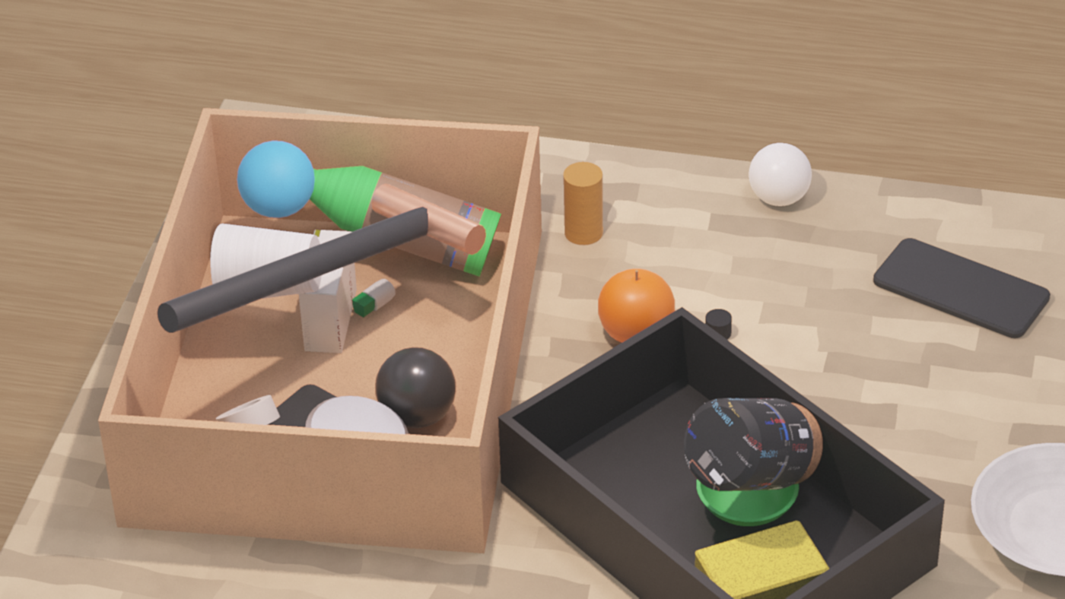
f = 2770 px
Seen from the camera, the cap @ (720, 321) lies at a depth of 238 centimetres.
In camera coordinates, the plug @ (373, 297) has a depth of 241 centimetres.
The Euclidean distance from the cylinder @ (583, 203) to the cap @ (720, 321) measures 17 centimetres.
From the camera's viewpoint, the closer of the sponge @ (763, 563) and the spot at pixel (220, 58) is the sponge @ (763, 563).
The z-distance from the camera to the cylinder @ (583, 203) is 246 centimetres.
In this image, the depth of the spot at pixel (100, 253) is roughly 363 centimetres.
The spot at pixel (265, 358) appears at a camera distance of 238 centimetres.
